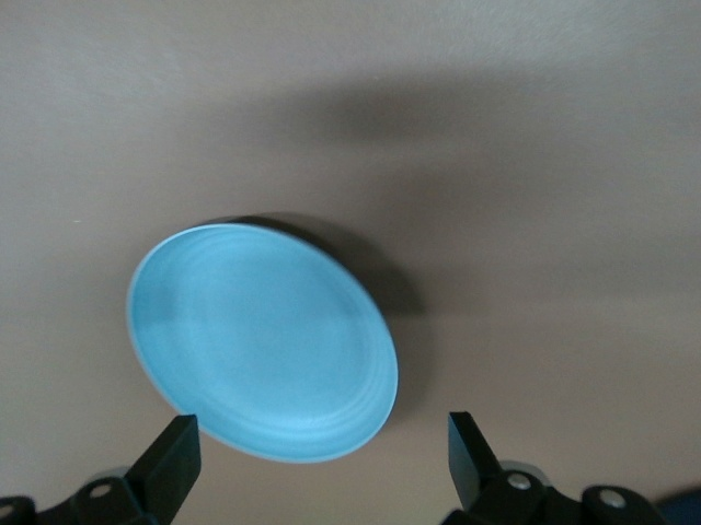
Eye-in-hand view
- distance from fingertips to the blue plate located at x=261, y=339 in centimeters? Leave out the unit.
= 16.5
